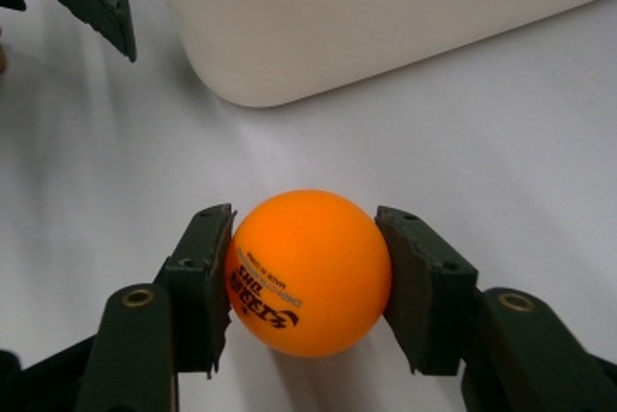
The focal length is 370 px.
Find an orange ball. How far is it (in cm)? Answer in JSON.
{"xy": [309, 260], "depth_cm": 6.5}
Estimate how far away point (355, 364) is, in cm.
11.8
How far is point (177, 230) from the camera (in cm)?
14.7
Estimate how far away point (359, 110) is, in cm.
16.8
